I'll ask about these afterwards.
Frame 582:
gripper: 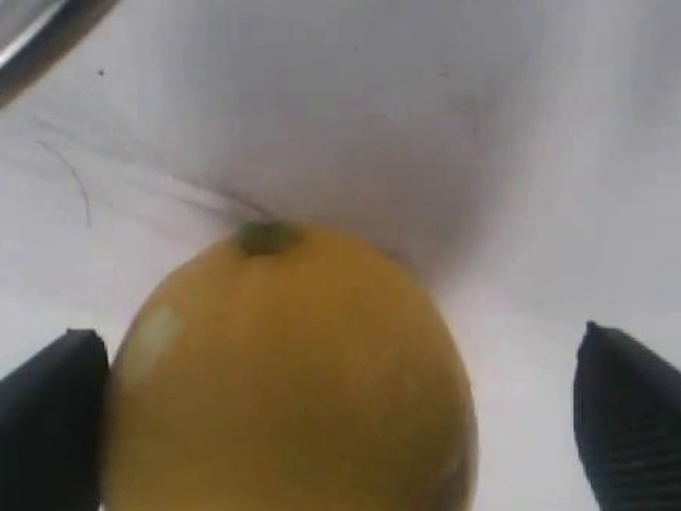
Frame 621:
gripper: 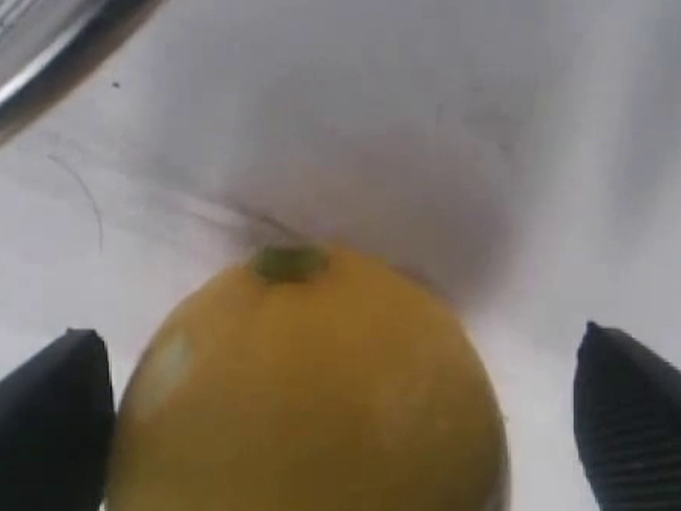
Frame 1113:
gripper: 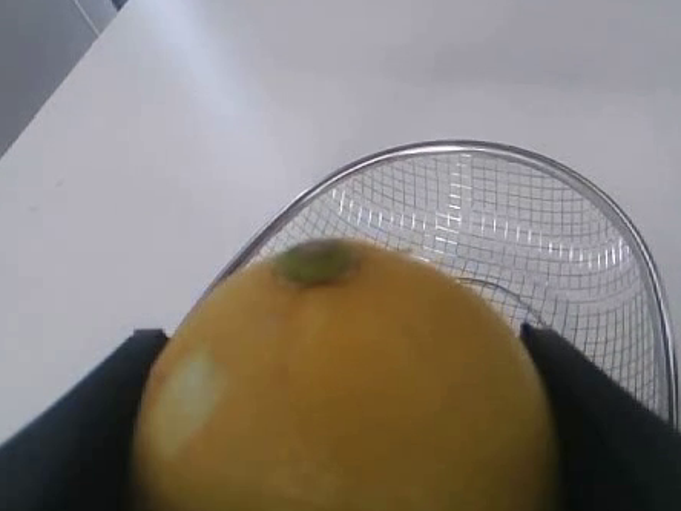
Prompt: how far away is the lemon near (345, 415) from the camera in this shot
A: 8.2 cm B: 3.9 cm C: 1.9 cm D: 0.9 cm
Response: A

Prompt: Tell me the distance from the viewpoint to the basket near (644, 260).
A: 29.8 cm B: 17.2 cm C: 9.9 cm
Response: A

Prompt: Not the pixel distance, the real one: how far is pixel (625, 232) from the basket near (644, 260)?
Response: 1.6 cm

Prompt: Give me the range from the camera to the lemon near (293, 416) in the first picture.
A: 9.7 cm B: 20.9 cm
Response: A

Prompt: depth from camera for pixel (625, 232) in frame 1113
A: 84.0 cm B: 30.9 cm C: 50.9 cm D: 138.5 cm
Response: B

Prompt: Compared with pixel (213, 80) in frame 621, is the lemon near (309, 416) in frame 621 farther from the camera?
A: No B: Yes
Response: A

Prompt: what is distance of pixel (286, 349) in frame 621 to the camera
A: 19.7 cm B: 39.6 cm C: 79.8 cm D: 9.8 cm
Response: D

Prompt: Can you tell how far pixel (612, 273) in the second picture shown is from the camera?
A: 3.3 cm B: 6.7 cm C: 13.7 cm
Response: C

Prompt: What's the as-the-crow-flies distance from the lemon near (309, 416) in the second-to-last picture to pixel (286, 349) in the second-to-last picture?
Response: 0.9 cm

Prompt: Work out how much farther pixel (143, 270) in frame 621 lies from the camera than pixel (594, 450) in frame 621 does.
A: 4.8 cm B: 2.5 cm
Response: B

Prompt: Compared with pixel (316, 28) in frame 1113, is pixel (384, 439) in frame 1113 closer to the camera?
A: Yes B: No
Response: A

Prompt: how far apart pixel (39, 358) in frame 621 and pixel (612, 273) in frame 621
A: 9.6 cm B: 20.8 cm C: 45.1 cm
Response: A

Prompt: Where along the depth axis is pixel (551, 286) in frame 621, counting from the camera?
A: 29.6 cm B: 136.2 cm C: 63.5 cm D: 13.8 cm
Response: D

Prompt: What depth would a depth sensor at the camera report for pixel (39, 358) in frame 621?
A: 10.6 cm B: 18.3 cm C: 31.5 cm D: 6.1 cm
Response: A

